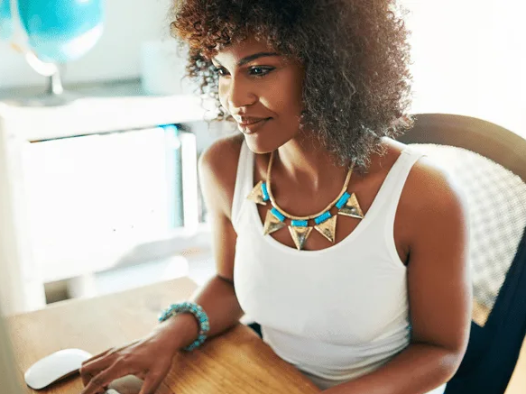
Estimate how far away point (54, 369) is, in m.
0.999
